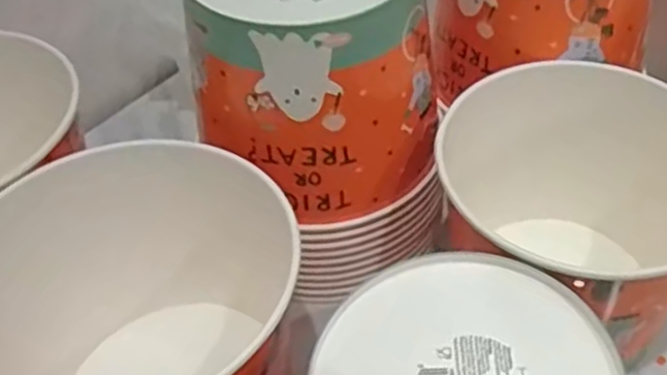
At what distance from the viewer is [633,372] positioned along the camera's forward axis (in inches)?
17.50

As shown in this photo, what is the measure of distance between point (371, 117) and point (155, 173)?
0.13 meters

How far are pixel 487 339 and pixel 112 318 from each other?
0.25m

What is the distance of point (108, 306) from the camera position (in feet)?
1.54

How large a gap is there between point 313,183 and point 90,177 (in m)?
0.12

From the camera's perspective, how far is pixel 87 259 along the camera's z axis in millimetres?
446

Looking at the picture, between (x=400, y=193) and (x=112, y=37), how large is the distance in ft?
0.97

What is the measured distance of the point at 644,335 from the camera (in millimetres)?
409

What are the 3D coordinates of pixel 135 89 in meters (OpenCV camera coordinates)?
(-0.164, -0.084, 0.655)

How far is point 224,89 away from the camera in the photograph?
1.341 feet

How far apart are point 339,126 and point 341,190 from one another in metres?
0.04

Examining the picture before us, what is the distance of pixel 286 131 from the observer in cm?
40.8

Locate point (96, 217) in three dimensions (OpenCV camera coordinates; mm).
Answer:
(-129, 16, 437)

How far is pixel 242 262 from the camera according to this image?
509 mm

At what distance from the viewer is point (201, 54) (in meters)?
0.41

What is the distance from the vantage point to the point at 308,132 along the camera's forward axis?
40.7cm

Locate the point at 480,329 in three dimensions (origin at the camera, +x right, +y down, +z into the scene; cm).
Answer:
(6.7, 6.3, 33.2)

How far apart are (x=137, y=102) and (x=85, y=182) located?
240 mm
